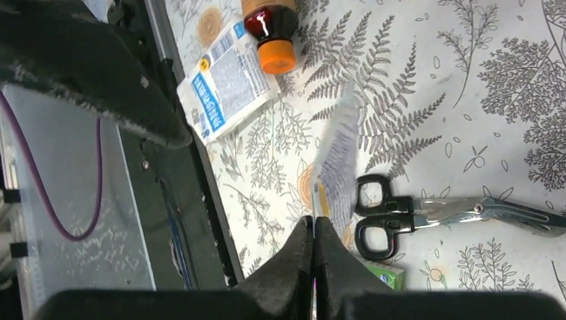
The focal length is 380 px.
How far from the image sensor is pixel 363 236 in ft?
0.91

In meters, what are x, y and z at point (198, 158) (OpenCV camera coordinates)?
(-0.089, -0.001, 0.415)

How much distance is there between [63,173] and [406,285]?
0.58 metres

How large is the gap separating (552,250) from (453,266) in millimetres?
58

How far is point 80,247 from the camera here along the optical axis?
581mm

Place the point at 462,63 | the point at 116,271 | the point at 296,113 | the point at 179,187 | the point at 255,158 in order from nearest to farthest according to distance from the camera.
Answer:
the point at 462,63, the point at 296,113, the point at 255,158, the point at 179,187, the point at 116,271

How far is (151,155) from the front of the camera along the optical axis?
460 millimetres

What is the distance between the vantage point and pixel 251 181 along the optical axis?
0.36m

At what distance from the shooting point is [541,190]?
204 mm

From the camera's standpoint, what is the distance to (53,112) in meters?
0.67

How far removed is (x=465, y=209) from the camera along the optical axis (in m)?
0.23

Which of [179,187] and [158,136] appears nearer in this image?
[158,136]

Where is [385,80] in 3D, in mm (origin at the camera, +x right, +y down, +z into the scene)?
(75, -58, 272)

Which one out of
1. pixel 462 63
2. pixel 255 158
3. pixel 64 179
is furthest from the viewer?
pixel 64 179

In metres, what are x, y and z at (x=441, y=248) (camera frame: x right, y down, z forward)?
(0.105, 0.059, 0.239)

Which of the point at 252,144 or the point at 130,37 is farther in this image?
the point at 130,37

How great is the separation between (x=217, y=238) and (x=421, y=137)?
0.751ft

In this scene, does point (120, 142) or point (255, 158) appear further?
point (120, 142)

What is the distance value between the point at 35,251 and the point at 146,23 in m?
0.48

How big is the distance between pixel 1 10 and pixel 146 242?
15.03 inches

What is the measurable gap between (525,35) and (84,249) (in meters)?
0.60

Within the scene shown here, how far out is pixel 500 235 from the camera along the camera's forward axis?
0.22 metres

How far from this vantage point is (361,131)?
282 millimetres
